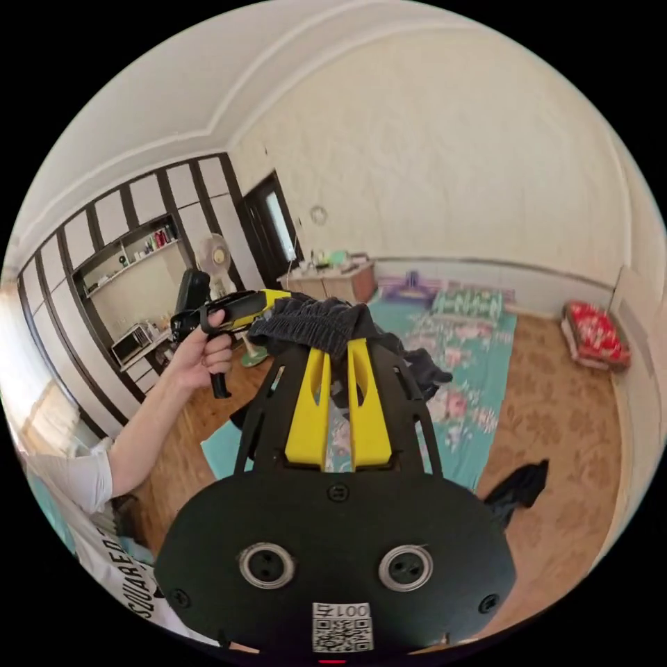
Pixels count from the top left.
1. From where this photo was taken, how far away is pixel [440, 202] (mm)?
1236 millimeters
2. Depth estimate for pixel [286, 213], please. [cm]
234.9 centimeters
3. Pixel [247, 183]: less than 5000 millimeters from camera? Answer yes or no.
yes
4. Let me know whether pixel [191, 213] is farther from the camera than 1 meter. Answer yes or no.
yes
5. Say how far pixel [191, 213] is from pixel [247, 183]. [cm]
101.2 centimeters
